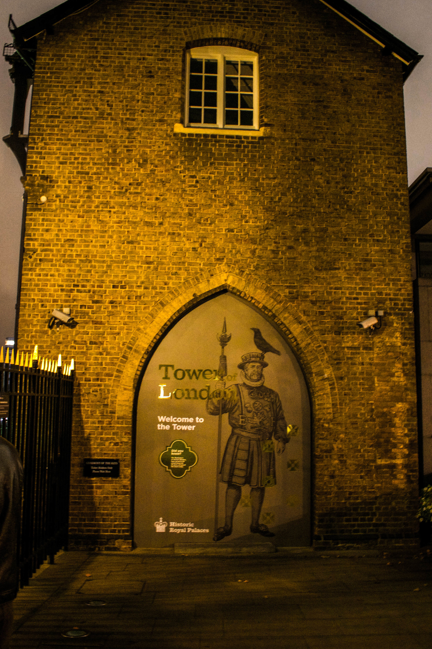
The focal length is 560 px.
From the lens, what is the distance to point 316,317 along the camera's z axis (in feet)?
28.2

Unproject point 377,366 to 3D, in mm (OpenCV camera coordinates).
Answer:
(2468, 636, 8607)

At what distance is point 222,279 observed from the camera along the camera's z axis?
335 inches

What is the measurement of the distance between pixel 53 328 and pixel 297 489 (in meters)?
4.36

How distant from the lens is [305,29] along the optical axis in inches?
357

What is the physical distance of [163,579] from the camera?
6.94 metres

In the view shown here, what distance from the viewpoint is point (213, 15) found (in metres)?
8.95

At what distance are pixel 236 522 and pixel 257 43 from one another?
295 inches

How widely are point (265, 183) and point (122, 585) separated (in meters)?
5.89

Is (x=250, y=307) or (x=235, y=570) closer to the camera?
(x=235, y=570)

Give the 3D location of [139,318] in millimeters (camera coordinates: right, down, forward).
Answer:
(-1144, -87, 8413)

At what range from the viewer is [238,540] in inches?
333

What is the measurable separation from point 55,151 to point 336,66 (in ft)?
15.5

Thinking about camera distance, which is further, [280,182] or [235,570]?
[280,182]

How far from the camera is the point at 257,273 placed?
8.57 meters

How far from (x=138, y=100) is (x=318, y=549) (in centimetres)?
731

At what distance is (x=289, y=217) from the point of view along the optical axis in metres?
8.70

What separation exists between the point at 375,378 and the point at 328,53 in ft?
17.4

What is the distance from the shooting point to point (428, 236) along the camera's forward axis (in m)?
10.1

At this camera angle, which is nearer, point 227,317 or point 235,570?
point 235,570

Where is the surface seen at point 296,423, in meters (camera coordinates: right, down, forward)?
(1.23, 1.50, 8.66)
